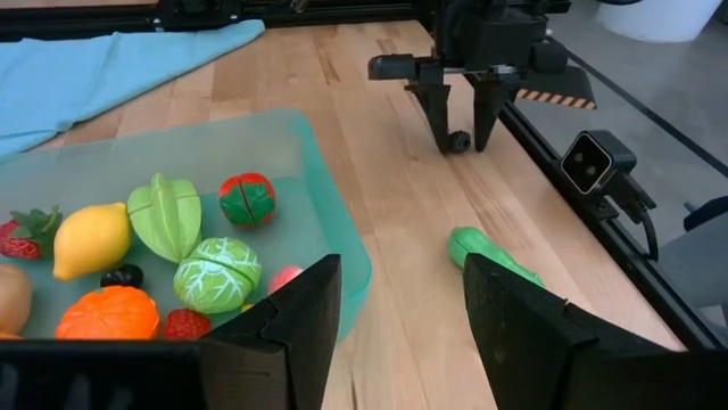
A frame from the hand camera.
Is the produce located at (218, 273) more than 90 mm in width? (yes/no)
no
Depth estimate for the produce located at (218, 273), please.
The produce located at (218, 273) sits about 22.8 cm away.
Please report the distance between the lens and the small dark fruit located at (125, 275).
Somewhere near 24.7 cm.
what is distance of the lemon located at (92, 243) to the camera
Its depth is about 25.0 cm.
